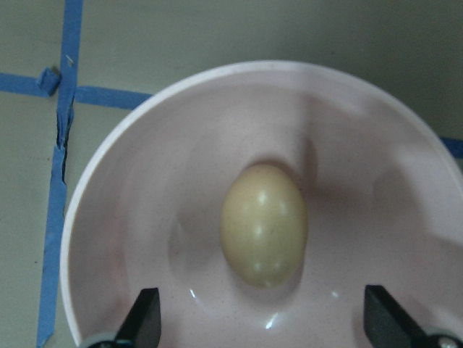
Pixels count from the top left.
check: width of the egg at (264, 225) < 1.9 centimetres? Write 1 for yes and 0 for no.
0

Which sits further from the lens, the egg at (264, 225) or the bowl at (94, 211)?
egg

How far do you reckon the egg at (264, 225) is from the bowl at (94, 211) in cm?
7.2

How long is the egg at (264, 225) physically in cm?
5.8

